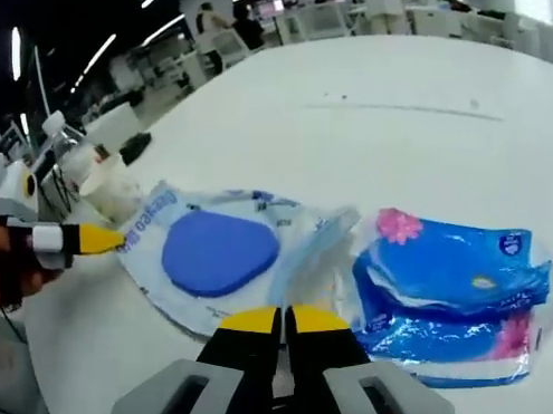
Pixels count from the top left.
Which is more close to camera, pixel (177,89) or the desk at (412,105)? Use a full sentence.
Of pixel (177,89) and the desk at (412,105), the lower depth value goes to the desk at (412,105).
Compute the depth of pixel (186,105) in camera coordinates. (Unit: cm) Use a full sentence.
Pixel (186,105) has a depth from the camera of 58.2 centimeters.
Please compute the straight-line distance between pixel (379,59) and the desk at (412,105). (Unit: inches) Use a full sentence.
The estimated distance from the desk at (412,105) to pixel (379,59) is 9.9 inches.
